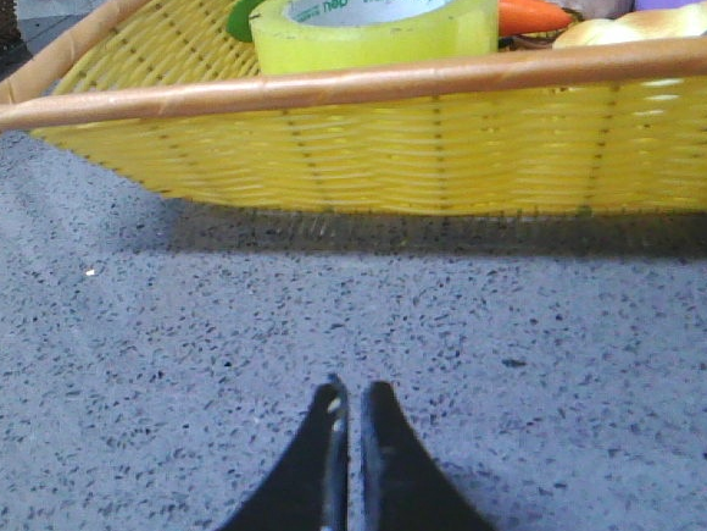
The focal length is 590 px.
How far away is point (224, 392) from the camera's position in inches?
6.95

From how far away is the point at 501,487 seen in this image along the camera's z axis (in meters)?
0.143

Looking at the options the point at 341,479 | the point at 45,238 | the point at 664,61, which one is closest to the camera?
the point at 341,479

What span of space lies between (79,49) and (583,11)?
24.2 centimetres

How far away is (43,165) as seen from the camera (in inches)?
12.40

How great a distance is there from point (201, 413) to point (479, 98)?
0.116 m

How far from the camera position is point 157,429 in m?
0.169

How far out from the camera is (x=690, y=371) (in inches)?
6.34

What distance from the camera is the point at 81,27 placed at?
262mm

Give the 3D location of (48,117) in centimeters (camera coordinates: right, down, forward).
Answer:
(-9.7, -4.7, 18.9)

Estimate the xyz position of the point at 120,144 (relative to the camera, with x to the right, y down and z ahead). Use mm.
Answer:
(-80, -41, 204)

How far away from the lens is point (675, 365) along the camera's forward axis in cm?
16.3

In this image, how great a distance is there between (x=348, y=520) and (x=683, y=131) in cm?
13.4

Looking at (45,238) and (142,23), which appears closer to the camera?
(45,238)

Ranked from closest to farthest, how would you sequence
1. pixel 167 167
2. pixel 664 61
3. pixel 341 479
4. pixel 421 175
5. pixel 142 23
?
1. pixel 341 479
2. pixel 664 61
3. pixel 421 175
4. pixel 167 167
5. pixel 142 23

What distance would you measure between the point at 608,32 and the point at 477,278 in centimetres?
13.0

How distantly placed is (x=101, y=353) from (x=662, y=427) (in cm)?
16.6

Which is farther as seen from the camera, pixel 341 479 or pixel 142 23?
pixel 142 23

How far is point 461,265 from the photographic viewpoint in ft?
0.678

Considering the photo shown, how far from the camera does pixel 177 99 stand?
174 mm

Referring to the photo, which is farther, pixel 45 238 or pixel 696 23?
pixel 45 238

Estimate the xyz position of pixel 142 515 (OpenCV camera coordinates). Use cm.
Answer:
(-5.3, 6.2, 14.9)

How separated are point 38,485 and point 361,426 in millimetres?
113
